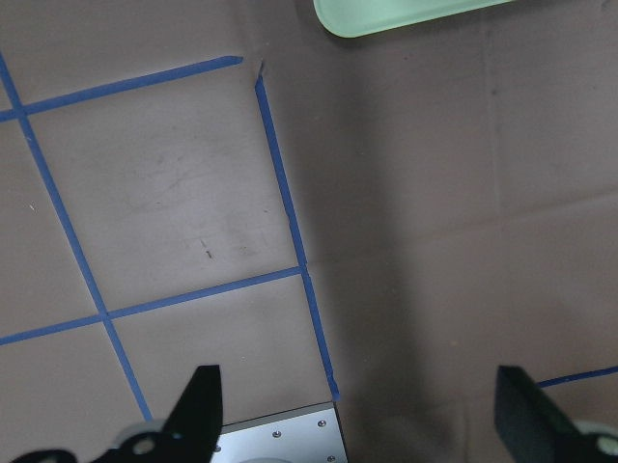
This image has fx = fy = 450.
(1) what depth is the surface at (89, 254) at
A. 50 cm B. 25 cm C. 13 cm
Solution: A. 50 cm
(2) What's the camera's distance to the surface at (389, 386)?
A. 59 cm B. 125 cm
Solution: A. 59 cm
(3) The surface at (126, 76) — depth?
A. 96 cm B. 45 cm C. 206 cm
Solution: B. 45 cm
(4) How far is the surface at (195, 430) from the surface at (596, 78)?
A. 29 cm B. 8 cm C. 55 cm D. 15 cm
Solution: C. 55 cm
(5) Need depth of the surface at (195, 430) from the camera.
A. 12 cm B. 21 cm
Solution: A. 12 cm
